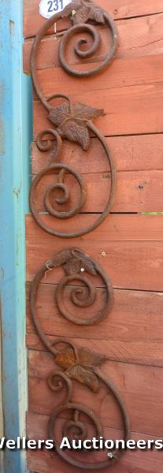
Guess the length of the iron spiral scroll at (x=77, y=356). Spell it out. Answer: Five hundred nineteen millimetres.
Does the ivy leaf casting at (x=74, y=121) fit in 230 millimetres of space side to side? Return a boolean. Answer: True
Tell me the distance between the camera and the iron spiral scroll at (x=77, y=356). Spell it out. Answer: One thousand fifty-eight millimetres.
Depth of the ivy leaf casting at (x=74, y=121) from the viewer? Spell it out. Answer: One thousand twenty-two millimetres.
